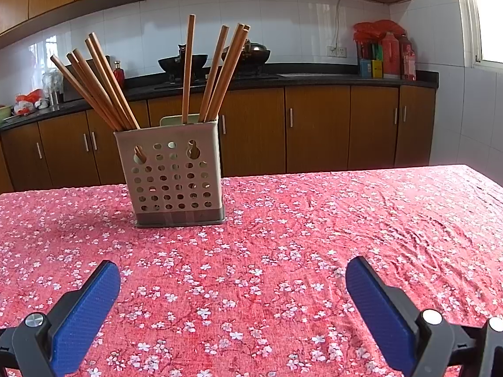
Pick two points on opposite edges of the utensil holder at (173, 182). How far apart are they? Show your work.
Physical size ≈ 12.6 cm
Edges: (124, 175), (220, 168)
Size in the image = √((220 − 124)² + (175 − 168)²) = 96 px
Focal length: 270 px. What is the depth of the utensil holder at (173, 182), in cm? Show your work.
Distance from the camera = focal length × physical size ÷ size in the image = 270 × 12.6 ÷ 96 = 35.4 cm
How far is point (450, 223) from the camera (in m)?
0.31
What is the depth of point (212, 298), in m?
0.24
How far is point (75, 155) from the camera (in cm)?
143.0
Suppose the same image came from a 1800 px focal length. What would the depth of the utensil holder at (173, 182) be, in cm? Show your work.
Distance from the camera = focal length × physical size ÷ size in the image = 1800 × 12.6 ÷ 96 = 236.2 cm
